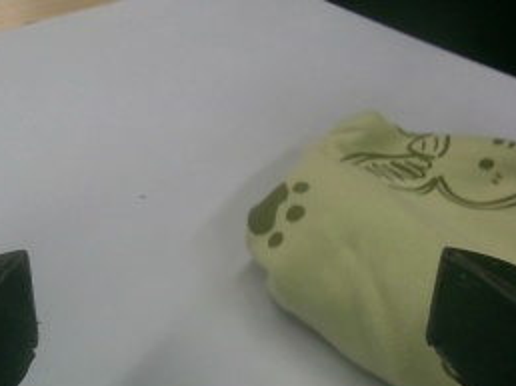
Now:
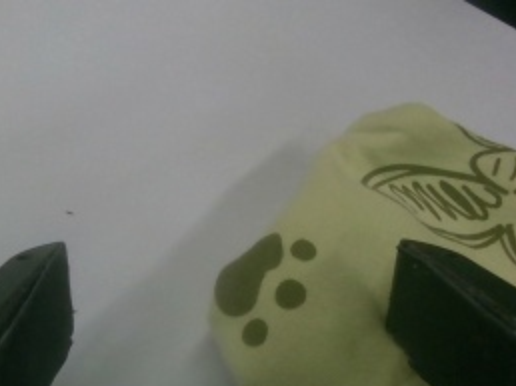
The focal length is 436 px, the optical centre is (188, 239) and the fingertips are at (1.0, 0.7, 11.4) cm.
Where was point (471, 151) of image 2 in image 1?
[406, 140]
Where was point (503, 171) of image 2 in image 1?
[428, 146]
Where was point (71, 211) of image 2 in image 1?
[144, 195]
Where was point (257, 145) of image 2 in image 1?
[266, 147]
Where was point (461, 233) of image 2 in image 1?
[410, 187]
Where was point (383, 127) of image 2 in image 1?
[349, 127]
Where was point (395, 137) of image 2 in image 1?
[357, 134]
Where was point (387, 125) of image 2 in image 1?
[352, 126]
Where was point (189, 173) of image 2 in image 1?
[219, 168]
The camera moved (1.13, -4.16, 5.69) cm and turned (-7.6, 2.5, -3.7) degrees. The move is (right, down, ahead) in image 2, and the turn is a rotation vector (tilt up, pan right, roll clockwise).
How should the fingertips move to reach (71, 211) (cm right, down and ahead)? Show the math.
Same point in image 1: (144, 195)
Lens distortion: small
Without the rotation = (144, 195) rotated by (7.6, -2.5, 3.7) degrees = (128, 132)
Parallax in y = 132 − 211 = -79 px
Pixels from centre = 132 − 239 = -107 px
Depth = (focal length × move down − pixels from centre × move ahead) ÷ parallax = (436 × (-4.16) − (-107) × 5.69) ÷ (-79) = (-1813.76 − (-608.83)) ÷ (-79) = -1204.93 ÷ (-79) = 15.3 cm
Right of the camera = (x − centre x) × depth ÷ focal length = (71 − 188) × 15.3 ÷ 436 = -4.1 cm
Down from the camera = (y − centre y) × depth ÷ focal length = (211 − 239) × 15.3 ÷ 436 = -1.0 cm
Offset = (right, down, depth) − fingertips = (-4.1, -1.0, 15.3) − (1.0, 0.7, 11.4) = (-5.1, -1.7, 3.9) cm
Between the fingers? no
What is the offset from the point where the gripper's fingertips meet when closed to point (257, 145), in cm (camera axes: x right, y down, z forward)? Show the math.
Same point in image 1: (266, 147)
Lens distortion: small
Without the rotation = (266, 147) rotated by (7.6, -2.5, 3.7) degrees = (257, 90)
Parallax in y = 90 − 145 = -55 px
Pixels from centre = 90 − 239 = -149 px
Depth = (focal length × move down − pixels from centre × move ahead) ÷ parallax = (436 × (-4.16) − (-149) × 5.69) ÷ (-55) = (-1813.76 − (-847.81)) ÷ (-55) = -965.95 ÷ (-55) = 17.6 cm
Right of the camera = (x − centre x) × depth ÷ focal length = (257 − 188) × 17.6 ÷ 436 = 2.8 cm
Down from the camera = (y − centre y) × depth ÷ focal length = (145 − 239) × 17.6 ÷ 436 = -3.8 cm
Offset = (right, down, depth) − fingertips = (2.8, -3.8, 17.6) − (1.0, 0.7, 11.4) = (1.8, -4.5, 6.2) cm
Between the fingers? no
